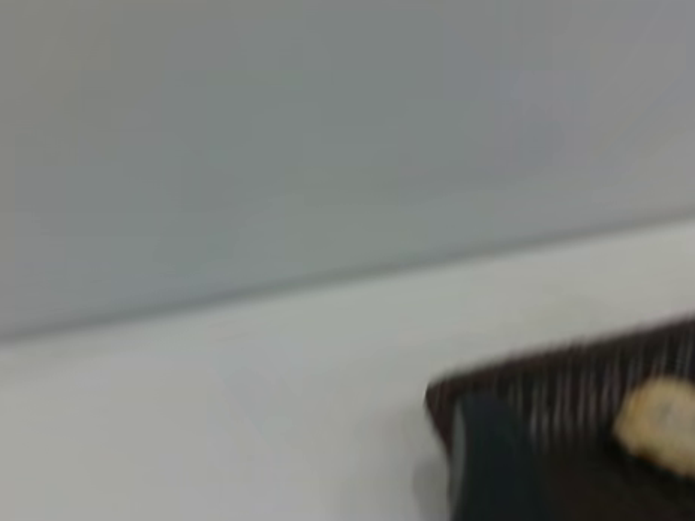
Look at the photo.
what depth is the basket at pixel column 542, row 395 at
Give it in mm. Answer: 706 mm.
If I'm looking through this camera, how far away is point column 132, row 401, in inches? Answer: 32.2 in.
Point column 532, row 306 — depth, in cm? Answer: 90.7 cm.
